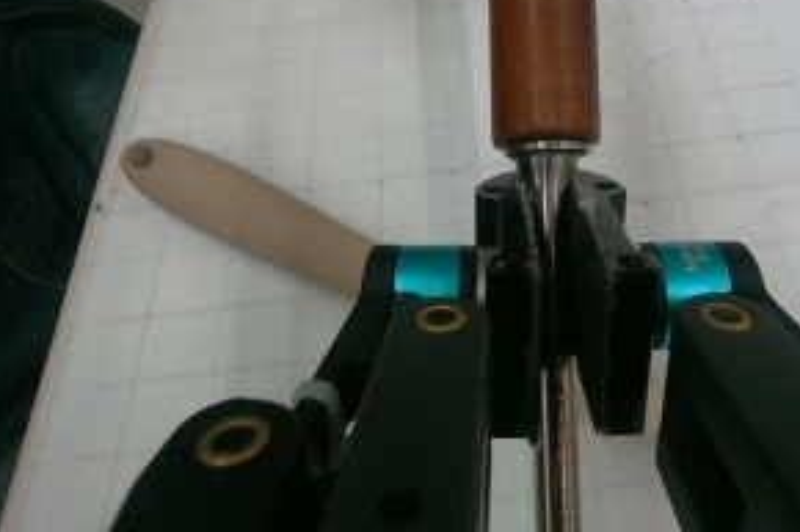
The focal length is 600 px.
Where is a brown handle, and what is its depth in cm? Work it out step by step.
Position in the image: (544, 108)
Opposite edges: (493, 9), (595, 8)
Apparent size = √((595 - 493)² + (9 - 8)²) = 102 px
Real size ≈ 1.7 cm
Distance = focal length × real size / apparent size = 600 × 1.7 / 102 = 10.0 cm
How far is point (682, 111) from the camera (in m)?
0.20
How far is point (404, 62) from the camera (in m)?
0.23
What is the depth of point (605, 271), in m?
0.08
